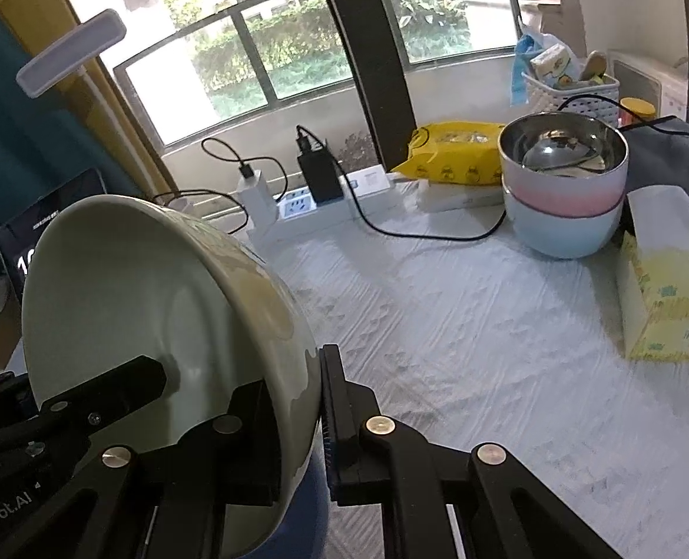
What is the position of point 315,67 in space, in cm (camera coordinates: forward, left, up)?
(167.9, 12.5, 111.7)

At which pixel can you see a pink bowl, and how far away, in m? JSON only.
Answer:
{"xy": [565, 198], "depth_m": 0.225}

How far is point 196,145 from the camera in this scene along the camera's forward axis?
1813mm

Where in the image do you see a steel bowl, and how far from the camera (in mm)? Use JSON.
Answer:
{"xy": [565, 151], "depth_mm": 265}

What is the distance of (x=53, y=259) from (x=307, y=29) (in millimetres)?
1915

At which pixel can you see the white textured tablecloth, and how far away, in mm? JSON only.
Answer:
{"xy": [482, 339], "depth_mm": 268}

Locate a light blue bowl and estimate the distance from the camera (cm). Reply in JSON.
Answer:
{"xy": [565, 233], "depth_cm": 24.6}

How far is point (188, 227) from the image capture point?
80mm

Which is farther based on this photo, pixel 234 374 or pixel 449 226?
pixel 449 226

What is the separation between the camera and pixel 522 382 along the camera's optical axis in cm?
23.1

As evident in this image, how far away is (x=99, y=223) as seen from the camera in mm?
96

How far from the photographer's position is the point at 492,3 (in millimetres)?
1473

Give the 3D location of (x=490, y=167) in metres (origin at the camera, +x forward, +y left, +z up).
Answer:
(0.352, -0.158, 0.115)

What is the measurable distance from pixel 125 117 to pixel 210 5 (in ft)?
4.957

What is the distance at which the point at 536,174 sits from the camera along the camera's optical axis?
22.8 cm

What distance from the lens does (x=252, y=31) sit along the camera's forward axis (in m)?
1.488

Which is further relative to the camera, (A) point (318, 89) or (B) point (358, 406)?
(A) point (318, 89)

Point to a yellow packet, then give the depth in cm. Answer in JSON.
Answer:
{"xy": [453, 151], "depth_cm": 36.1}

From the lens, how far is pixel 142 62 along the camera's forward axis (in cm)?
148.3

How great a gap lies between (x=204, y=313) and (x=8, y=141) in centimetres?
56.5

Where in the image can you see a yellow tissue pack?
(682, 286)

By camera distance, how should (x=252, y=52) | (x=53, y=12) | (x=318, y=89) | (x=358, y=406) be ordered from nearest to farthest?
1. (x=358, y=406)
2. (x=53, y=12)
3. (x=252, y=52)
4. (x=318, y=89)

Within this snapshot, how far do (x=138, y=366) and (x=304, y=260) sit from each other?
29.0 centimetres
